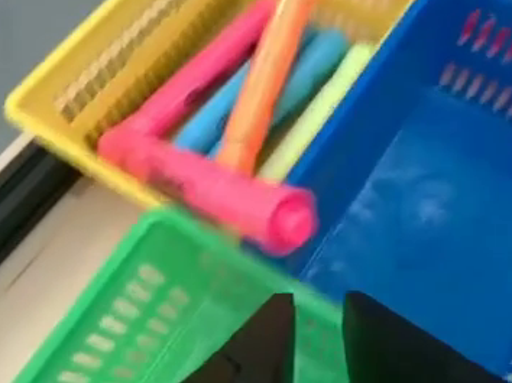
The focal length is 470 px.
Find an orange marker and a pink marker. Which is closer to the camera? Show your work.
Orange marker: pixel (249, 122), depth ≈ 19.3 cm
Pink marker: pixel (175, 100), depth ≈ 21.5 cm
Depths: 19.3 < 21.5
Answer: orange marker
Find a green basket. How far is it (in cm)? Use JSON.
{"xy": [178, 288], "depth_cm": 17.4}
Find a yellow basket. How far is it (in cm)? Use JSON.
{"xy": [171, 6], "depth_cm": 21.8}
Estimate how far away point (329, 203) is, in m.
0.19
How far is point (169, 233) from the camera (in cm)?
15.2
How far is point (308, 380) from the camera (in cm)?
18.1
